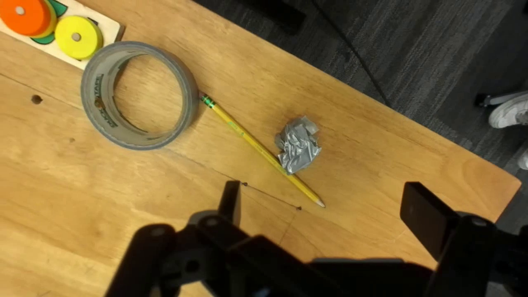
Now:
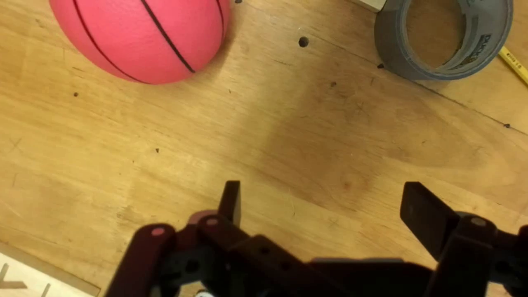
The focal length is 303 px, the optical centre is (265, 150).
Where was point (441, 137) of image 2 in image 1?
[185, 193]
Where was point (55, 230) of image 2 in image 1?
out of view
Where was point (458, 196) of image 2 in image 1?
hidden
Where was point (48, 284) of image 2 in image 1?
out of view
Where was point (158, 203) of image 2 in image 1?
out of view
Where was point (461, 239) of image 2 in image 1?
on the gripper
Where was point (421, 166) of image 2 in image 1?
[169, 217]
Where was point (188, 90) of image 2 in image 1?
out of view
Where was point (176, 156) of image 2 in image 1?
out of view
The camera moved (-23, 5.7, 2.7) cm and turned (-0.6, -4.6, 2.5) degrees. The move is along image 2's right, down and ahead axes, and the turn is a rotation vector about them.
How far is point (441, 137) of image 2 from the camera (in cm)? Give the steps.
Match in image 1: (185, 193)
Lens distortion: small
Corrected for the turn = (185, 193) rotated by (0.6, 4.6, -2.5) degrees = (212, 192)
Shift in x = 212 - 441 = -229 px
Pixels from centre = 212 - 265 = -53 px
Depth = (focal length · move right - pixels from centre · move ahead) / shift = (303 · (-23) - (-53) · 2.7) / (-229) = (-6969 - (-143.1)) / (-229) = -6825.9 / (-229) = 29.8 cm
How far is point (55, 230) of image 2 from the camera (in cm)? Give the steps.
Match in image 1: out of view, so can't triangulate
Depth by eye ≈ 31.8 cm
